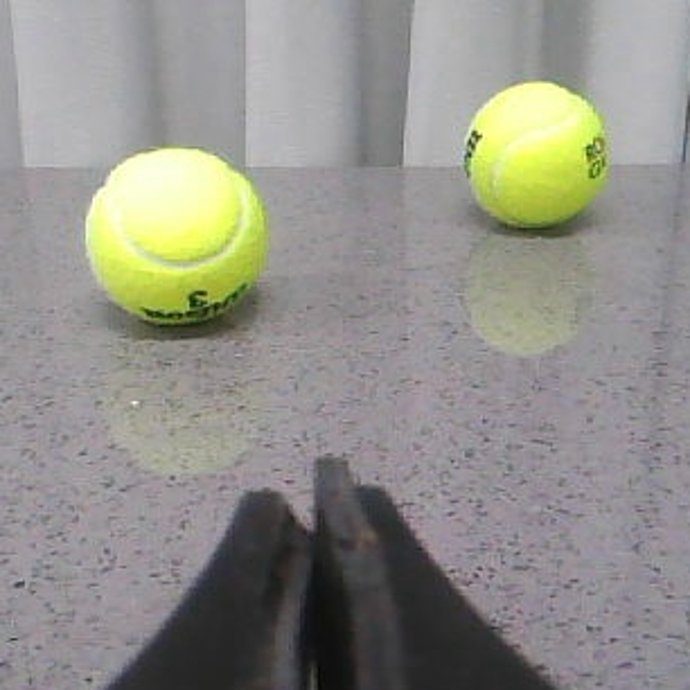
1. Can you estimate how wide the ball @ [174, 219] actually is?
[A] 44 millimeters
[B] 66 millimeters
[B] 66 millimeters
